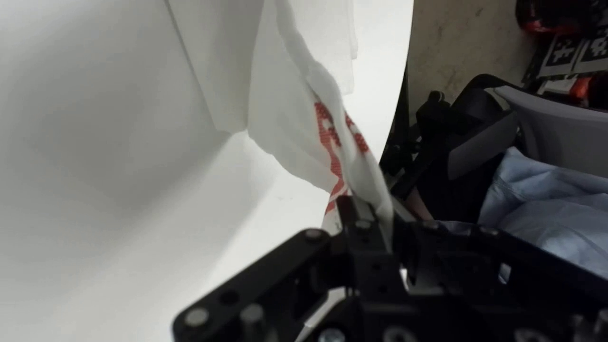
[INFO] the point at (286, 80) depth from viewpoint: 183 millimeters
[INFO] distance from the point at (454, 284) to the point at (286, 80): 130 millimeters
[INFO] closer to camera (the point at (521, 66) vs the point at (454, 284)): the point at (454, 284)
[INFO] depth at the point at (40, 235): 260 millimeters
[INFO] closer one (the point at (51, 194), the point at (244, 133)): the point at (51, 194)
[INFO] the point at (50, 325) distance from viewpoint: 280 millimeters
